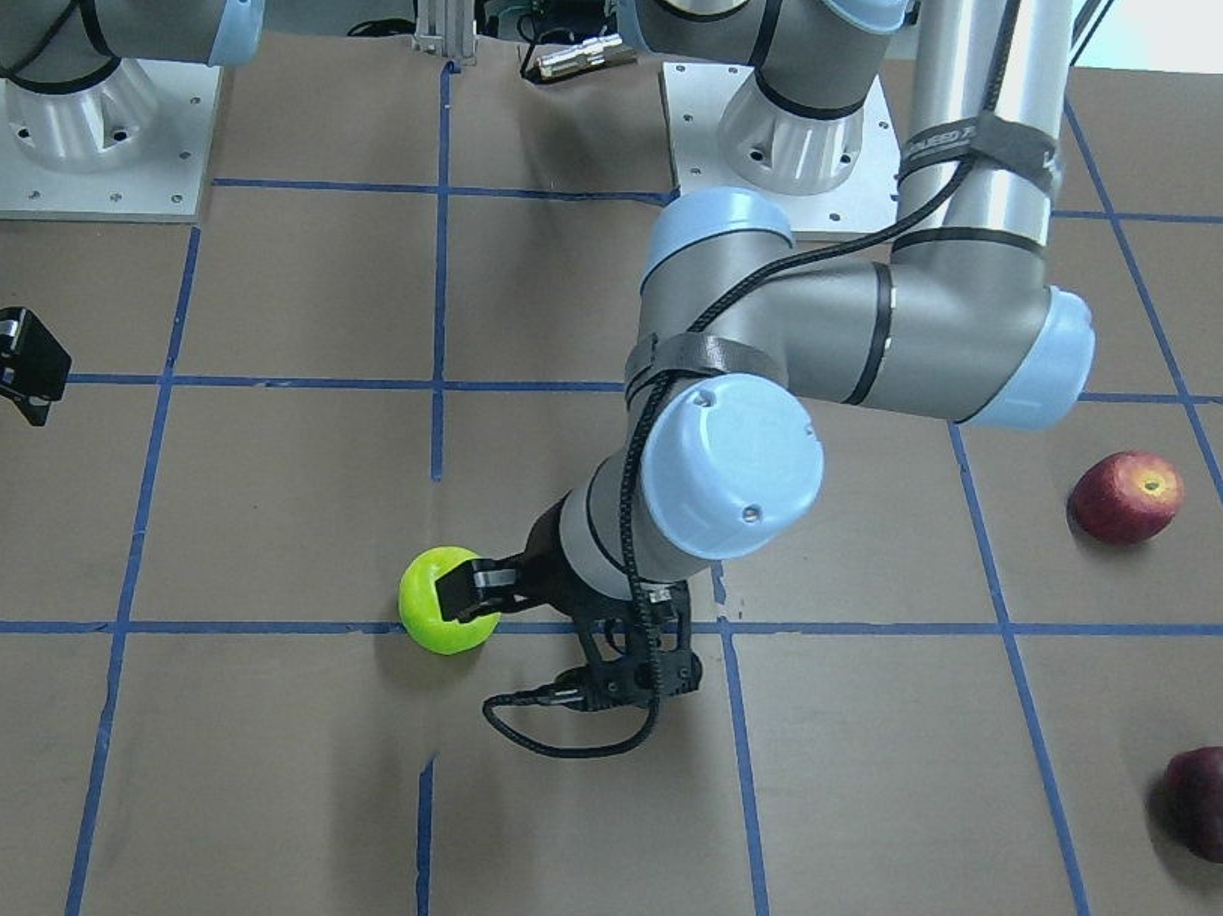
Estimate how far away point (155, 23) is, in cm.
92.0
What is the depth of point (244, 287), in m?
1.019
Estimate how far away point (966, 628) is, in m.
0.871
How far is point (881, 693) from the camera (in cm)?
84.2
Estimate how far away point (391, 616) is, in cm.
85.6
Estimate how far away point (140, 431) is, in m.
0.935
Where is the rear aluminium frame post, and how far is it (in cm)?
(445, 26), 116.1 cm
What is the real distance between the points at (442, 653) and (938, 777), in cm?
39.7
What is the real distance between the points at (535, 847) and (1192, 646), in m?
0.575
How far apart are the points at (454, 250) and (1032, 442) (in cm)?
58.1
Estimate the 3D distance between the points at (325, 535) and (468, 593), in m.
0.295
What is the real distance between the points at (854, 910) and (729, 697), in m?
0.175
